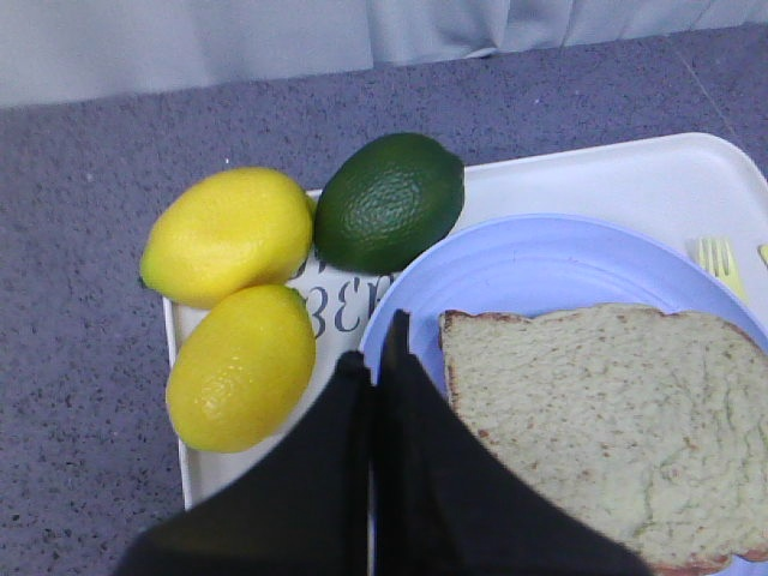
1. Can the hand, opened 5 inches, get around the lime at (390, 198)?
yes
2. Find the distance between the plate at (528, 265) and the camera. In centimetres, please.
Its depth is about 33.3 centimetres.
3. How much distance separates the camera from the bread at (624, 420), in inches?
I'd say 9.7 inches.
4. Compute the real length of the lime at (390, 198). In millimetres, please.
around 86 millimetres
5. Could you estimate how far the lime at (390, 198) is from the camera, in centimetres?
28.6 centimetres, roughly.
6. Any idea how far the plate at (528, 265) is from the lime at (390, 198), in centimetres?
9.7 centimetres or so.
